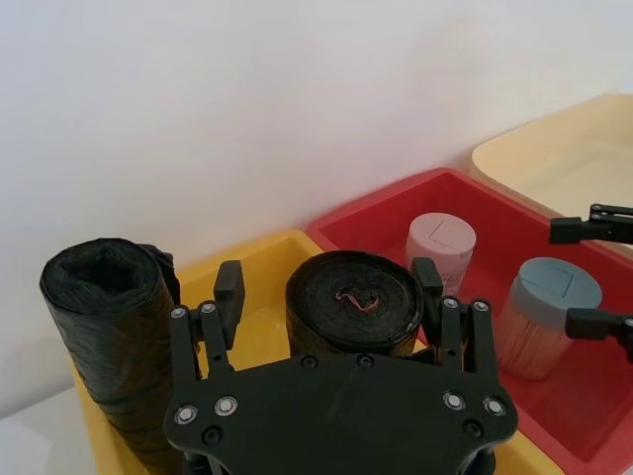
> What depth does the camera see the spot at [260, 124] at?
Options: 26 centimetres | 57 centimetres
26 centimetres
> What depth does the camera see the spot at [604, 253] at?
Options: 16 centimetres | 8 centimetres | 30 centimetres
30 centimetres
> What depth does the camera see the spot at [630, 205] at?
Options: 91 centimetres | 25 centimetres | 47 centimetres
47 centimetres
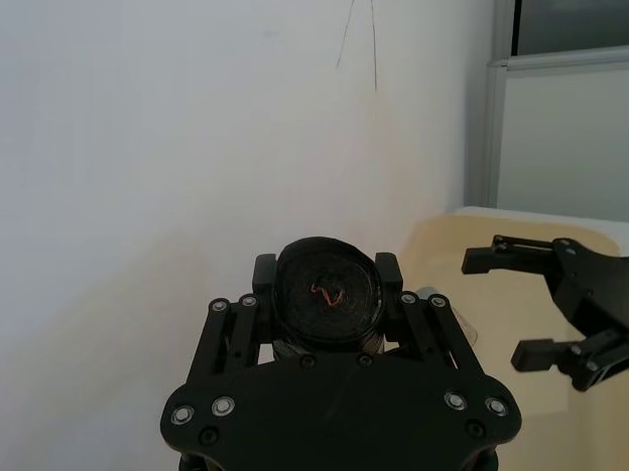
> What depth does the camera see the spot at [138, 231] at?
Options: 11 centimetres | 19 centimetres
19 centimetres
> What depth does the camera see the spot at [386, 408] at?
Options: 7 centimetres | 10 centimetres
10 centimetres
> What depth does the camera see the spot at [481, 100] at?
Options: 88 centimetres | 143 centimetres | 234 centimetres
88 centimetres
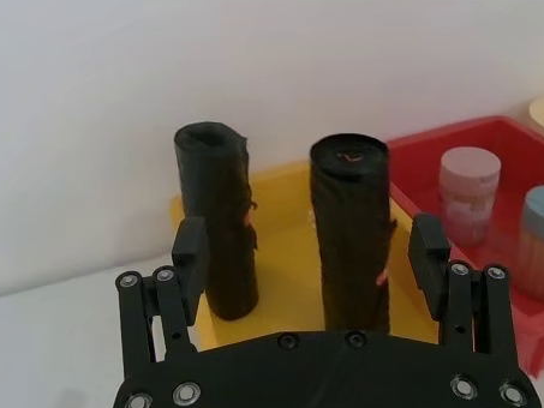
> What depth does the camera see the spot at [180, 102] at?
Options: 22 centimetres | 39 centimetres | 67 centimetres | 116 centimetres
39 centimetres
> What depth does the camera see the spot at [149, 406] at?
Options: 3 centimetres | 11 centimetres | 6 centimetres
11 centimetres
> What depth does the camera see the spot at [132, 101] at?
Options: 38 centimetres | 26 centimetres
38 centimetres
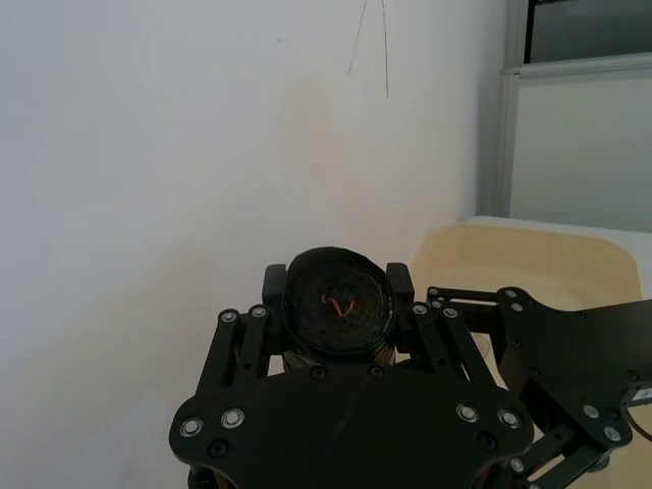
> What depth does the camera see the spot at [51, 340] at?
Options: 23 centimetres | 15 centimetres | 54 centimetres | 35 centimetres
15 centimetres
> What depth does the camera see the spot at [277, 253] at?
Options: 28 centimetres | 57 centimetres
28 centimetres
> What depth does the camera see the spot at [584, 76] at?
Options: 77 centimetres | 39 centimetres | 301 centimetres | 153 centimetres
77 centimetres
